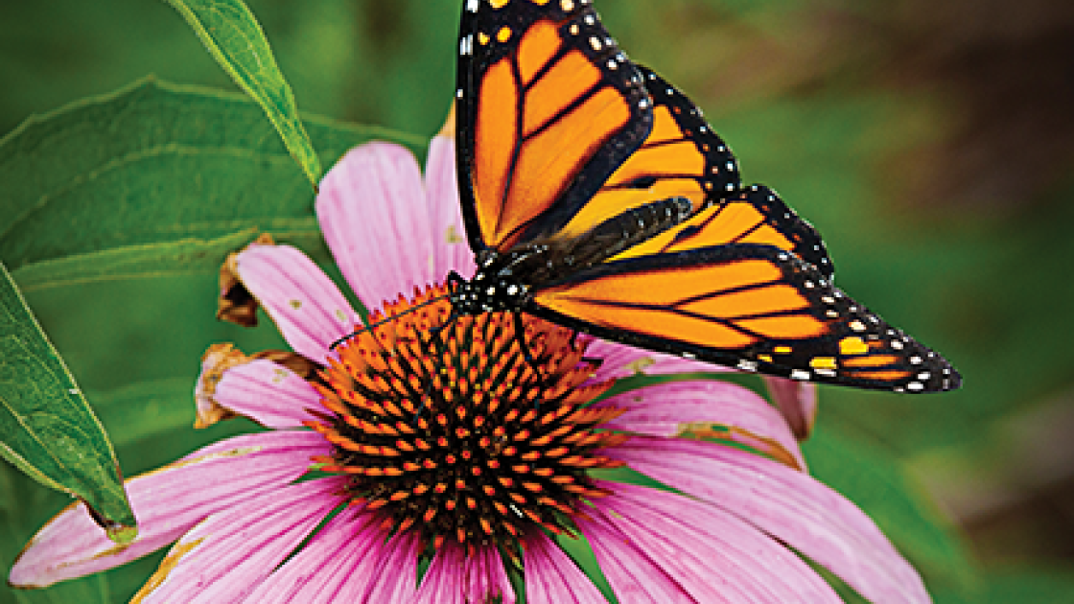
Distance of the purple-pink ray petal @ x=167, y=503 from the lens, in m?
Close to 0.160m.

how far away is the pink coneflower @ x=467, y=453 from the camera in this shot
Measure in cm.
16.9cm or so.

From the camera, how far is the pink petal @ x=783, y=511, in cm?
It's 17.0cm away.

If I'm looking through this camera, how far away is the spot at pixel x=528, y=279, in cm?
About 16.9cm.

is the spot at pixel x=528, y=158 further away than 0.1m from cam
Yes

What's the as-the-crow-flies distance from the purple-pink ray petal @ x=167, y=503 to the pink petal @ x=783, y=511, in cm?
They're about 7.1cm apart.

